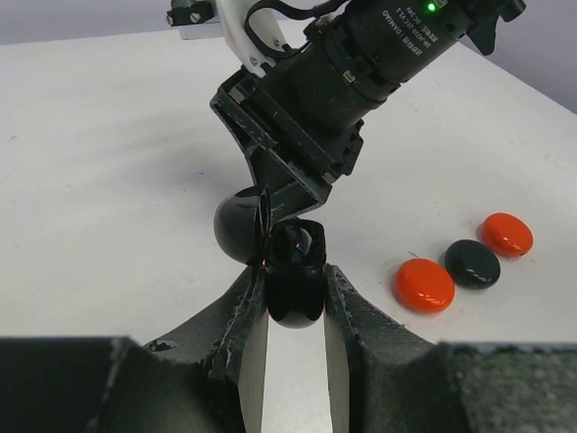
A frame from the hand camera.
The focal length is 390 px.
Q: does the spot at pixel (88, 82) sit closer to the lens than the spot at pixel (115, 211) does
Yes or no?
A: no
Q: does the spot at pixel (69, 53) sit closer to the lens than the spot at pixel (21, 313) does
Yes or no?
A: no
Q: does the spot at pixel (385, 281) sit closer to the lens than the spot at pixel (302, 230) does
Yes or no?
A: no
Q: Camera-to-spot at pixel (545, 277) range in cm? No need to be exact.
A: 36 cm
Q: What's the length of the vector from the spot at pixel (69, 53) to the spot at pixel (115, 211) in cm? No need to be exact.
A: 27 cm
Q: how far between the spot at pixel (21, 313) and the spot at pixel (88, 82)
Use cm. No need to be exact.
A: 29 cm
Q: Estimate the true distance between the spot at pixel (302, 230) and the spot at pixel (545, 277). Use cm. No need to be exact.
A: 34 cm
